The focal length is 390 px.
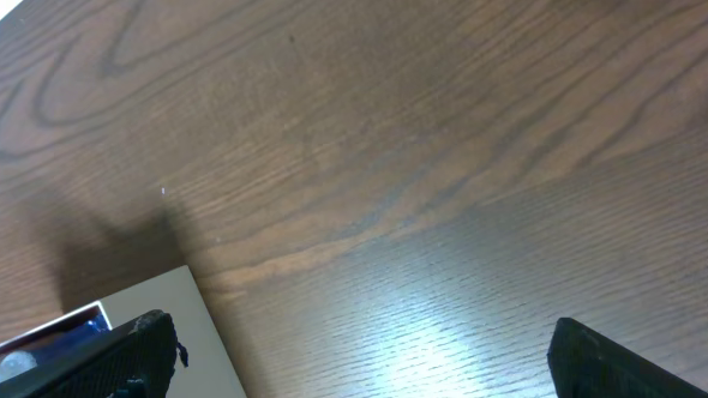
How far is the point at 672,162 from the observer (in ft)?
0.80

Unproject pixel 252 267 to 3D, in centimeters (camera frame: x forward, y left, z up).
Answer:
(34.7, 9.0, -6.2)

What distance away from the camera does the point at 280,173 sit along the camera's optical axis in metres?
0.33

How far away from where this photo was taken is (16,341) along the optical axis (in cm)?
32.5

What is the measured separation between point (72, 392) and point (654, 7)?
32.4 cm

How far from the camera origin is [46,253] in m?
0.42

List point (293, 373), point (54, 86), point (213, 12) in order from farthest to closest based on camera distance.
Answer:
point (54, 86), point (293, 373), point (213, 12)

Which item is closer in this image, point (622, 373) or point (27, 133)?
point (622, 373)

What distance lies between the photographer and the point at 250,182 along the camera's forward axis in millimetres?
337

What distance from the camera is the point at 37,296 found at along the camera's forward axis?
1.437 feet

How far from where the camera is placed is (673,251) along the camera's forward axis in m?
0.25

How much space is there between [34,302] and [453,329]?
18.26 inches

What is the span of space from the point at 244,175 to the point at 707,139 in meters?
0.33

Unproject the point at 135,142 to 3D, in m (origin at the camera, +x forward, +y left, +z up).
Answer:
(0.369, 0.207, 0.054)

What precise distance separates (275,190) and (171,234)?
0.12 metres

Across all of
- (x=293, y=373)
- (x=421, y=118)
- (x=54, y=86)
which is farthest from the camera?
(x=54, y=86)

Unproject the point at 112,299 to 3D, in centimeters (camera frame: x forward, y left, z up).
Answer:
(29.0, 18.1, -7.5)

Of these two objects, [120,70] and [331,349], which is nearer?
[331,349]

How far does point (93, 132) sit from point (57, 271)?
165 mm

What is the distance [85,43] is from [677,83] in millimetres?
481

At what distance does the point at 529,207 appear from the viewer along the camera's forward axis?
0.27m

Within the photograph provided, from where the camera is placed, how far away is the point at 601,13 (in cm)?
24.4

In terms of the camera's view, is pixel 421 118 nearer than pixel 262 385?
Yes
